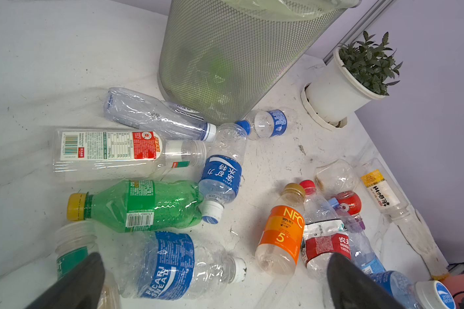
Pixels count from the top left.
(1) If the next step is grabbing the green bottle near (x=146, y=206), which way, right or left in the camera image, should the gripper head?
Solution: left
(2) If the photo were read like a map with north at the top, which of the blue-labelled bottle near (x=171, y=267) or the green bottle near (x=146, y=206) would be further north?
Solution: the green bottle
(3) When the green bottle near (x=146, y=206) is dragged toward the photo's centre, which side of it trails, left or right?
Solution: left
